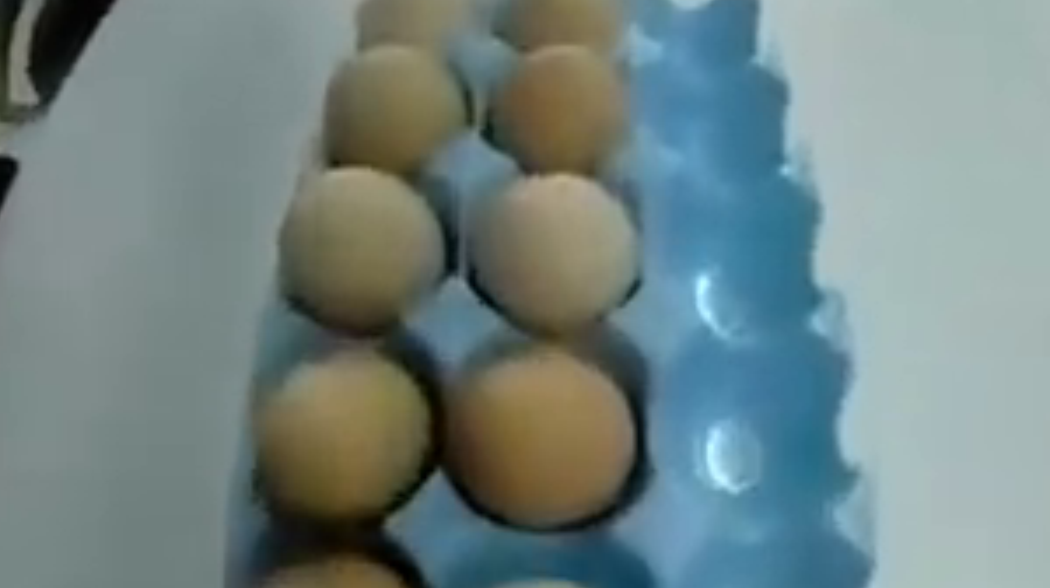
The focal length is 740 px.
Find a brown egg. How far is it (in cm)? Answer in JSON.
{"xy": [393, 110], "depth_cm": 18.5}
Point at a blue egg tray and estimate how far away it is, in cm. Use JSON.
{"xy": [736, 544], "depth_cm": 15.2}
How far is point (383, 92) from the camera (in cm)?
18.5
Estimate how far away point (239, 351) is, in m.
0.20
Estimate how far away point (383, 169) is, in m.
0.19
